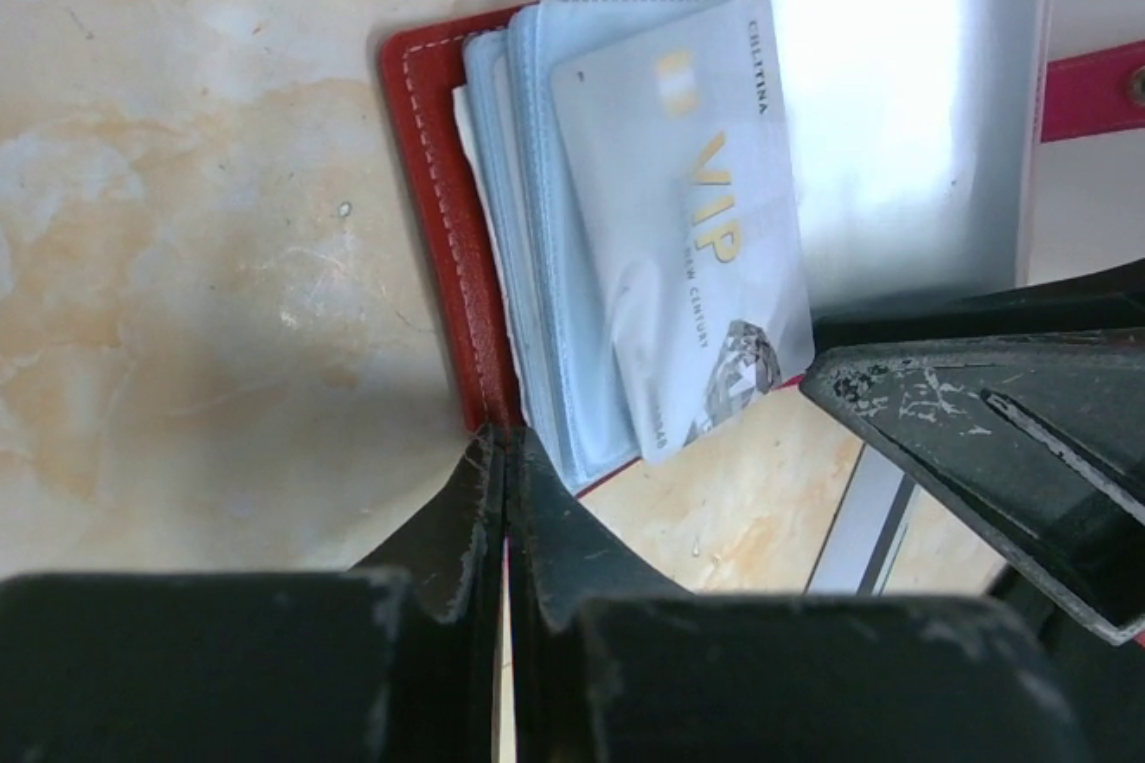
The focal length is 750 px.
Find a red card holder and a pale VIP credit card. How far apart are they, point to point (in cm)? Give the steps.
Red card holder: at (1092, 80), depth ≈ 21.4 cm
Pale VIP credit card: at (670, 101), depth ≈ 14.3 cm
Offset in the image plane ≈ 14.2 cm
Depth offset = 21.4 - 14.3 = 7.1 cm
Straight-line distance = √(offset in the image plane² + depth offset²) = √(14.2² + 7.1²) = 15.9 cm
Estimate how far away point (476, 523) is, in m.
0.096
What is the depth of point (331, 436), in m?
0.135
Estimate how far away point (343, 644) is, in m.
0.033
